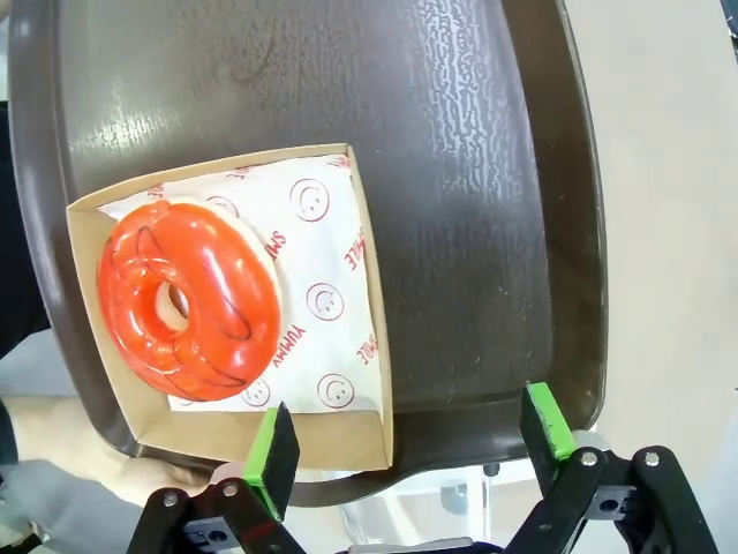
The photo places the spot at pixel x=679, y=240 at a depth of 36 centimeters.
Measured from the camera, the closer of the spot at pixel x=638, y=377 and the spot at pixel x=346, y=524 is the spot at pixel x=638, y=377.
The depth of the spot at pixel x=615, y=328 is 40 centimeters.
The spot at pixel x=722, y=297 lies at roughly 37 centimeters from the camera.
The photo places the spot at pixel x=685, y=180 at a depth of 34 centimeters.
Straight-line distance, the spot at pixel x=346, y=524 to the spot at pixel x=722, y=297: 57 centimeters.
